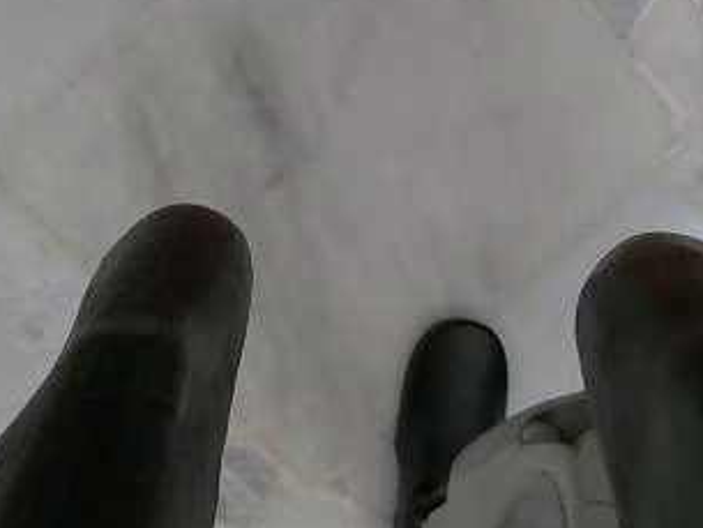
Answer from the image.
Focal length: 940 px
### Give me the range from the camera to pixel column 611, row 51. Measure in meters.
0.649

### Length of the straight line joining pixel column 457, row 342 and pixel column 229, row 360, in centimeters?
53.6

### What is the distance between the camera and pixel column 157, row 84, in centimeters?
64.0

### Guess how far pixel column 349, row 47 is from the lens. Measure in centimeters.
64.2

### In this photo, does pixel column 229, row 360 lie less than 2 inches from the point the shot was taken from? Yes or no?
No.

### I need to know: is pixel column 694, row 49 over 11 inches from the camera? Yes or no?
Yes.

